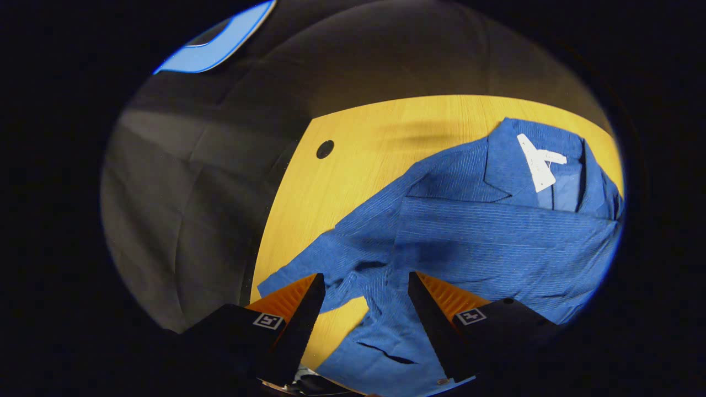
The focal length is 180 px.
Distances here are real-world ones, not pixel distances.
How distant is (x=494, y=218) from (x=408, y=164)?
0.507 feet

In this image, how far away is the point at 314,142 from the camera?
0.431 metres

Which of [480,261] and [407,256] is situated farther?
[407,256]

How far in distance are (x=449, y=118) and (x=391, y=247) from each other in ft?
0.822

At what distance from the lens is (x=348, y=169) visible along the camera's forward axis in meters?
0.326

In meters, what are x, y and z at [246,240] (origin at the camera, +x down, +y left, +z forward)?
(0.221, 0.560, 0.779)

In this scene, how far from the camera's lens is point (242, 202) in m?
0.711

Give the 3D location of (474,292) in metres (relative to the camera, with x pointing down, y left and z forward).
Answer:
(0.110, -0.130, 0.134)

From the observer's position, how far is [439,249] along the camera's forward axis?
0.581 feet

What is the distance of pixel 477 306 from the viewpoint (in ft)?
0.221

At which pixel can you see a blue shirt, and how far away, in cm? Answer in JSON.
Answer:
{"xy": [496, 231], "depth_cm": 14.4}

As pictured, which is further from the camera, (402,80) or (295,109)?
(295,109)

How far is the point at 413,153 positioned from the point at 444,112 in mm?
112

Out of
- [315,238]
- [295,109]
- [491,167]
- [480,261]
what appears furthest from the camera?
[295,109]

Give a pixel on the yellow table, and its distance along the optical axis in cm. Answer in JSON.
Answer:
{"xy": [358, 165], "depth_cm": 31.4}

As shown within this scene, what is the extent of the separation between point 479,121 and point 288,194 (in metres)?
0.447

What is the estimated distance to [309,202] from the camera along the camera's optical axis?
36.6 cm

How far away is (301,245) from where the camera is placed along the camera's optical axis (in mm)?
341

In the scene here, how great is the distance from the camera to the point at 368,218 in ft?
0.823
